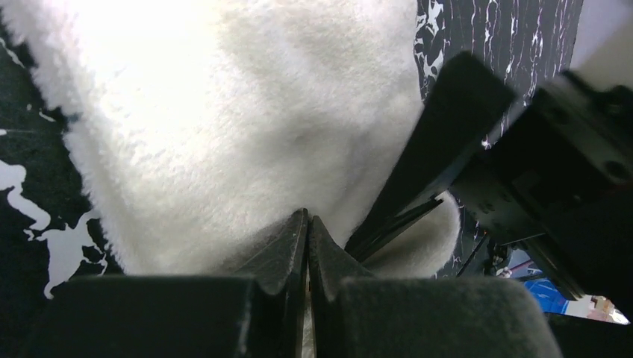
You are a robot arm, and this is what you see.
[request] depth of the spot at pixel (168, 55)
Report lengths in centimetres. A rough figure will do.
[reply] 9 cm from the camera.
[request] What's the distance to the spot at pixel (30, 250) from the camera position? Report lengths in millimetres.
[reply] The camera is 84 mm from the spot at pixel (30, 250).
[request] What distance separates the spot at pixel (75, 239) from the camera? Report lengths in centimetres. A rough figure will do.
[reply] Looks like 9 cm.
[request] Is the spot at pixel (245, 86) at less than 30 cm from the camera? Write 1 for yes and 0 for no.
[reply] 1
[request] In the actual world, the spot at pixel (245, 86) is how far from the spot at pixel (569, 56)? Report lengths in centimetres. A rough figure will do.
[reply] It's about 64 cm.
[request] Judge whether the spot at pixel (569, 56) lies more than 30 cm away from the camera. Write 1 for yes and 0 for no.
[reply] 1
